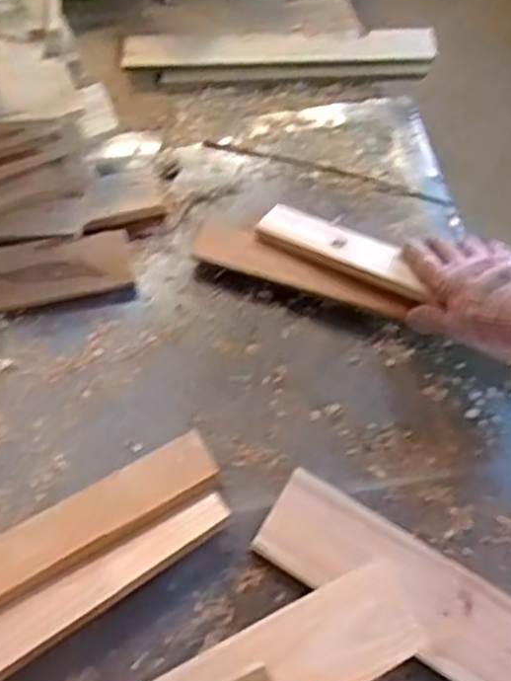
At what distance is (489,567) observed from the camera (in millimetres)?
611

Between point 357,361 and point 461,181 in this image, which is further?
point 461,181

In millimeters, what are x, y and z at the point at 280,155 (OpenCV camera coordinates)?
(31, -225, 828)

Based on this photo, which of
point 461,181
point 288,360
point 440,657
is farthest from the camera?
point 461,181

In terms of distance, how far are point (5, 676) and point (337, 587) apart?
0.273 metres

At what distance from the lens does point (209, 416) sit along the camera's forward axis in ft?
2.249

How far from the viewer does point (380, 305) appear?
2.311 feet

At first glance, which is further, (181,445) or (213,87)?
(213,87)

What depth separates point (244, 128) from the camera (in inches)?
34.40

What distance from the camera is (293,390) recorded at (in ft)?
2.305

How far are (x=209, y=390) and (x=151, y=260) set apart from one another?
0.559 ft

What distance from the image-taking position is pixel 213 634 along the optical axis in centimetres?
60.1

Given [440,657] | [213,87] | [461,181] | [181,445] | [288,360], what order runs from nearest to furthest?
1. [440,657]
2. [181,445]
3. [288,360]
4. [213,87]
5. [461,181]

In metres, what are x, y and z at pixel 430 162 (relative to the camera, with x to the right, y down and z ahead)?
(0.212, -0.216, 0.824)

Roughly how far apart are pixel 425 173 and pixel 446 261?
177 millimetres

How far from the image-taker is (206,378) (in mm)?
702

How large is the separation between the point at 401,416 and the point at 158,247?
1.058 ft

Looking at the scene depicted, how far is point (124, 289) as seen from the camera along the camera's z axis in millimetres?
745

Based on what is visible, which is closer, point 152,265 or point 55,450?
point 55,450

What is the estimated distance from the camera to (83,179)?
76.9cm

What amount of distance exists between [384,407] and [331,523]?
0.424 feet

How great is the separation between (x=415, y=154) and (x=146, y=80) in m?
0.364

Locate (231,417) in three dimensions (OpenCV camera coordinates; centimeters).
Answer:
(-2.3, 7.4, 68.8)
